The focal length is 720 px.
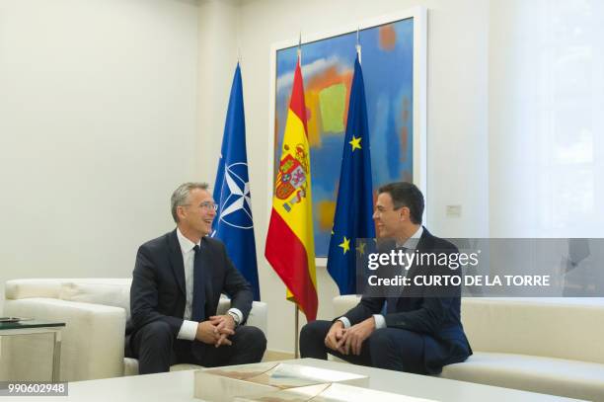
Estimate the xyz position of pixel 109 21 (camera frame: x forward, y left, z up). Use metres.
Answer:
(5.32, 1.43, 1.33)

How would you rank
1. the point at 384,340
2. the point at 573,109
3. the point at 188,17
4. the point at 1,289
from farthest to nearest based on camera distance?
1. the point at 188,17
2. the point at 1,289
3. the point at 573,109
4. the point at 384,340

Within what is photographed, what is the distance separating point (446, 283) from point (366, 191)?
1.43 meters

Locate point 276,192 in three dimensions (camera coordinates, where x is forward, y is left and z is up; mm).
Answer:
(4543, 159, 56)

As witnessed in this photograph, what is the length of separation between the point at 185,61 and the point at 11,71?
1440mm

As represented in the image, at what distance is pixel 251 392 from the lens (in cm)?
181

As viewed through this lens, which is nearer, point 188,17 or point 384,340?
point 384,340

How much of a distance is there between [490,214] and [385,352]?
158cm

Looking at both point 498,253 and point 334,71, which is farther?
point 334,71

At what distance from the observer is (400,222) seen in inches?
131

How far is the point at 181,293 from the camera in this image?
10.8ft

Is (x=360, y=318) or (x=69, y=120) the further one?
(x=69, y=120)

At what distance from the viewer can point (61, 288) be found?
3.52m

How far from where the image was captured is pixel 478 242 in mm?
4266

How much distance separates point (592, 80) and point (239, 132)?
2.24 m

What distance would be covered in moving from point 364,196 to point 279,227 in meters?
0.56

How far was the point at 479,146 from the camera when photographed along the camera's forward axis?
4336mm

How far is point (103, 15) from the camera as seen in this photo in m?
5.29

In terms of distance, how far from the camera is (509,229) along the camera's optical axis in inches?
163

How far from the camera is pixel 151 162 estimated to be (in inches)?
218

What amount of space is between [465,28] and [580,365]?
90.3 inches

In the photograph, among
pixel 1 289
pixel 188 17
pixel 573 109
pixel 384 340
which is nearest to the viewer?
pixel 384 340

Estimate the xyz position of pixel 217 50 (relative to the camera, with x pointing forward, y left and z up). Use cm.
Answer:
(577, 68, 120)
